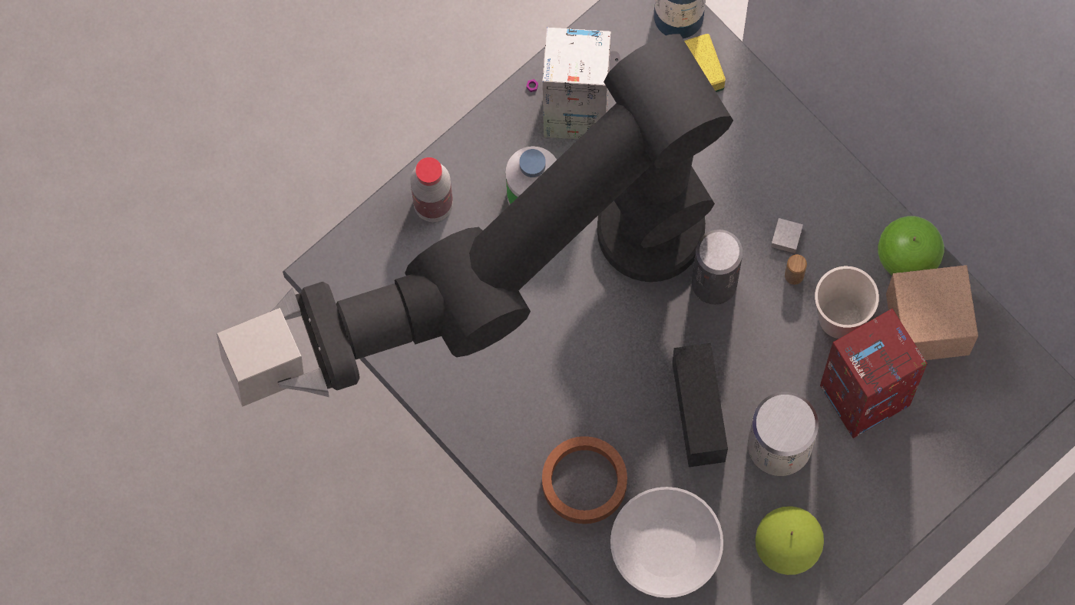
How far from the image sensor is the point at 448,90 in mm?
4709

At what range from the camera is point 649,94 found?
11.037 feet

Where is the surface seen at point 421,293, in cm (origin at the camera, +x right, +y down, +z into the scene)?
(-12.2, -0.9, 345.2)

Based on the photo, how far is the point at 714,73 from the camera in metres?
3.854

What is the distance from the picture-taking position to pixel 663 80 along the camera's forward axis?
132.37 inches

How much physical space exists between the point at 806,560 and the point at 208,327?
1.243 meters

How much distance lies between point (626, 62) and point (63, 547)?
149.9 centimetres

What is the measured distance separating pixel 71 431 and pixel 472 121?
38.96 inches

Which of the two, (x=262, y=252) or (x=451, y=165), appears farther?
(x=262, y=252)

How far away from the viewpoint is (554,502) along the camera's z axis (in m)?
3.726

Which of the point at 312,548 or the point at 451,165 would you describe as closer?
the point at 451,165

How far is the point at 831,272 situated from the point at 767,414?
0.190 meters

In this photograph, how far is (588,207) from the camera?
341.8cm

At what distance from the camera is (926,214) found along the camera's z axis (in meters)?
4.521

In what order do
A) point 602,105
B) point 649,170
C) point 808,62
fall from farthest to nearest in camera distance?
1. point 808,62
2. point 602,105
3. point 649,170

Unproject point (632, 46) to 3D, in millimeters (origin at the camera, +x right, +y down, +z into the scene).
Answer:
(113, -305, 3900)

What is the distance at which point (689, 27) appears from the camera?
3870mm
